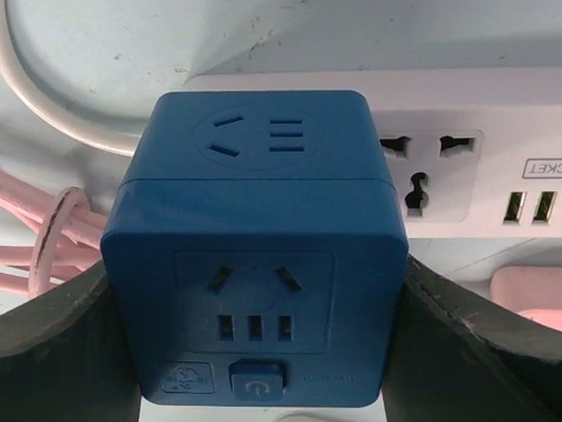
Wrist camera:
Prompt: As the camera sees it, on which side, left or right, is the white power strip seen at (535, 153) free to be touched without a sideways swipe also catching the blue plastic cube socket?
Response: right

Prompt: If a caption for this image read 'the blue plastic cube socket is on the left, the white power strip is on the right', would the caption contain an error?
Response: no

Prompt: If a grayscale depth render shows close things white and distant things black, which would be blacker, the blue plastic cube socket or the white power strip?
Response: the white power strip

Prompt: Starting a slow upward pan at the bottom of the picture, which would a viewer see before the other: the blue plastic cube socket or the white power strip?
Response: the blue plastic cube socket

